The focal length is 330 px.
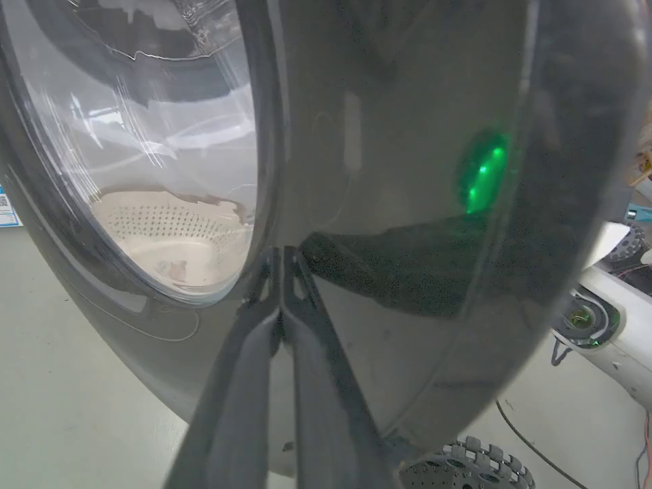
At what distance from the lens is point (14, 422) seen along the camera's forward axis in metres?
0.41

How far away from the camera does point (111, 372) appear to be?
0.51 m

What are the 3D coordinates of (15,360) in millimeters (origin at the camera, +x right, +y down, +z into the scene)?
(-470, 179, 442)

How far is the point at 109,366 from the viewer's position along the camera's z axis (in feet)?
1.66

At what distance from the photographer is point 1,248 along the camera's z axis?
496 millimetres

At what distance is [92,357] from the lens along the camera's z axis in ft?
1.64

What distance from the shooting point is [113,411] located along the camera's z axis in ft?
1.58

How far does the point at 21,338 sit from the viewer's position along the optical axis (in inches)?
18.02

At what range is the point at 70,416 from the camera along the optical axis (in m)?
0.45

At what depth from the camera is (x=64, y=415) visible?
447 millimetres
